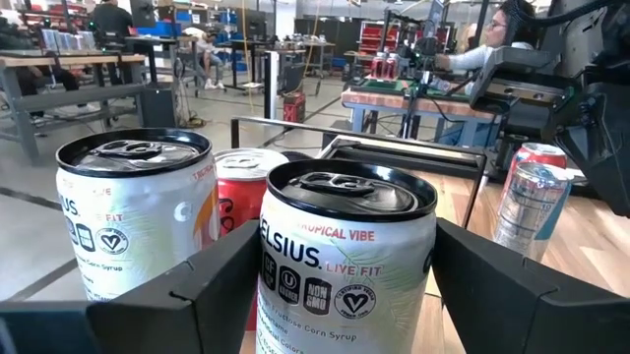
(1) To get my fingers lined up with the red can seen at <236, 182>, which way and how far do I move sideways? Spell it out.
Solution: left two inches
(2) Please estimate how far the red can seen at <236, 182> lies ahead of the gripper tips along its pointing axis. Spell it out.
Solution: three inches
